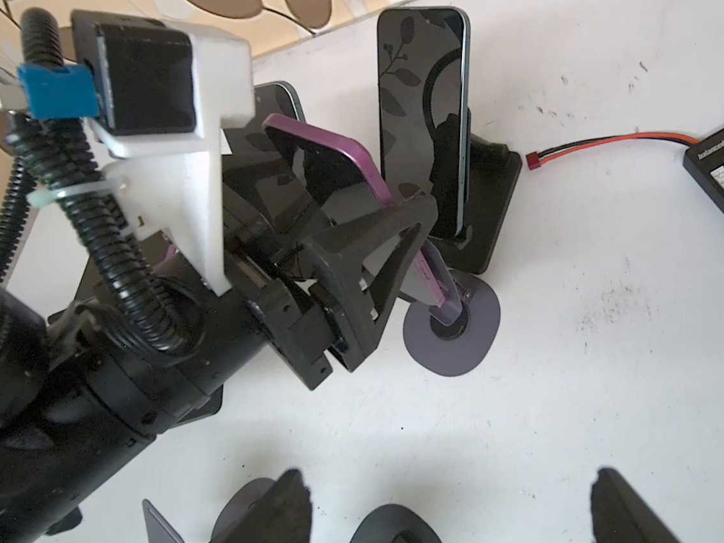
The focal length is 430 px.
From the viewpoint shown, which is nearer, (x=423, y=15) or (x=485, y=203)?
(x=423, y=15)

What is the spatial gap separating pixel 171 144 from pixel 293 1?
1.757 feet

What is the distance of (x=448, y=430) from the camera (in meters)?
0.332

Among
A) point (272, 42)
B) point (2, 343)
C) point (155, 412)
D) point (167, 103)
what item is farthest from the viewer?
point (272, 42)

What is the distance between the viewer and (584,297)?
309 millimetres

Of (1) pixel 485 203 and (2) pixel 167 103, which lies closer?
(2) pixel 167 103

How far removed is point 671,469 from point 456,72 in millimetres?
274

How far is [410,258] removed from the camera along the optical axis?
215 mm

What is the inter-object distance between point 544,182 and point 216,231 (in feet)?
0.961

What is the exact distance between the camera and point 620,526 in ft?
0.258

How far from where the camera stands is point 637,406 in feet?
0.881

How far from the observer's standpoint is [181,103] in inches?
5.65

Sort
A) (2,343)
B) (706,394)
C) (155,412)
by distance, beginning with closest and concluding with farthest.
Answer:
(2,343)
(155,412)
(706,394)

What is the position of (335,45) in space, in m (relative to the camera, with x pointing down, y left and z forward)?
(-0.287, 0.032, 0.592)

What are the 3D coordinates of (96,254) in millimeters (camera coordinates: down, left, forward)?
(-6, 78, 149)

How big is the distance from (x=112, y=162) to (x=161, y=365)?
7.4 cm

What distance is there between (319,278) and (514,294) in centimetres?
21.4

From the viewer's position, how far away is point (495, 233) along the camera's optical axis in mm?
360

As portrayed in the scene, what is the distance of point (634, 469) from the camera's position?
0.259m

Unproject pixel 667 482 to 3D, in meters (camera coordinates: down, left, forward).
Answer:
(0.125, -0.192, 0.248)

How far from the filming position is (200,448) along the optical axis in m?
0.452

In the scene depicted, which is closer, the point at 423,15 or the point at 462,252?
the point at 423,15

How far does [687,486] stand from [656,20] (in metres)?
0.376
